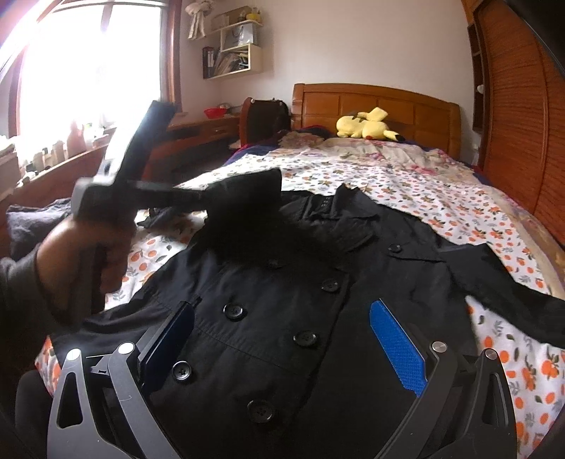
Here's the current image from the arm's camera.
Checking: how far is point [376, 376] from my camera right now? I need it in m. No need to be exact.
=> 0.16 metres.
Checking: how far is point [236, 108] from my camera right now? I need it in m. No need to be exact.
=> 1.95 metres.
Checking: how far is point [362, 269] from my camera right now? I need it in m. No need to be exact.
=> 0.32 metres.
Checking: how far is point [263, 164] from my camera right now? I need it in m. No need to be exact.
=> 0.99 metres.
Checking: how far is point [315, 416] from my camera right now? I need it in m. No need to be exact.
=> 0.14 metres.
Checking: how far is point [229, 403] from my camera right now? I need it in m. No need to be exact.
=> 0.15 metres.
